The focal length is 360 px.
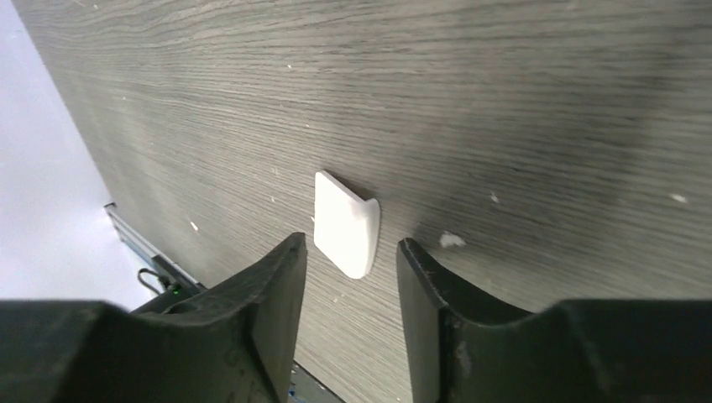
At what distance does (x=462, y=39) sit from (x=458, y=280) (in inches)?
2.61

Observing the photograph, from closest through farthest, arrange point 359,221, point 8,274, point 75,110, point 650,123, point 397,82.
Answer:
point 650,123 → point 397,82 → point 359,221 → point 75,110 → point 8,274

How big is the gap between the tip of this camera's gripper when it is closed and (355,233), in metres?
0.02

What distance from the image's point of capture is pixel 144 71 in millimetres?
260

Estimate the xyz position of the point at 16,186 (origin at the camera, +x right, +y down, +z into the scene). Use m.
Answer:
(-0.519, -0.024, 0.545)

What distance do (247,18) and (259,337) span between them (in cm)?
13.8

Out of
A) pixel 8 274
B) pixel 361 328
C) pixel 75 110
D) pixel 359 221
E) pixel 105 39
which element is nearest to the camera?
pixel 359 221

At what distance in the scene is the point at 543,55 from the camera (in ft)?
0.29

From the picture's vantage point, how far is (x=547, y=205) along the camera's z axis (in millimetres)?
105

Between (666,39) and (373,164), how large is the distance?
94 mm

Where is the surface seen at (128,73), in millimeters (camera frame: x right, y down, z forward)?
(-179, -101, 281)

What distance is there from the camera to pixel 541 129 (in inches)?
3.81

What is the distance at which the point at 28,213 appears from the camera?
0.56m

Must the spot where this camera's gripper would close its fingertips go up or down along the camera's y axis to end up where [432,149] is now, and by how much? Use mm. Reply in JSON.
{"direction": "up", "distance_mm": 35}

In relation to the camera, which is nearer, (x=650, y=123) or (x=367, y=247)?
(x=650, y=123)

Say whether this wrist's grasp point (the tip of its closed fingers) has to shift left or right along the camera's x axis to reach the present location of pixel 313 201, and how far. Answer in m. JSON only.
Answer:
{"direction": "left", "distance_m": 0.020}

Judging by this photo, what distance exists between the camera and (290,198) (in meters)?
0.20

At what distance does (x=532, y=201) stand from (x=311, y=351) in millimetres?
227

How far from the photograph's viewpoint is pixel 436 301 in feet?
0.27

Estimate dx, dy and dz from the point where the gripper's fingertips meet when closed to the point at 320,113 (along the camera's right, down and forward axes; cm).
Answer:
(-1.3, -5.4, 0.4)

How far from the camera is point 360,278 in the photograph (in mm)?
189

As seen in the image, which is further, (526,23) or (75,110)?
(75,110)

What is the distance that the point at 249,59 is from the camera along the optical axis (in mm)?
169

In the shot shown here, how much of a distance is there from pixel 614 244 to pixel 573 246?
0.01 metres

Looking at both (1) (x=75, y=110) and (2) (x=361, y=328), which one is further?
(1) (x=75, y=110)

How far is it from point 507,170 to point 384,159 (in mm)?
48

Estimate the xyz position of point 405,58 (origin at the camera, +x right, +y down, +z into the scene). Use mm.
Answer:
(15, -46, 115)
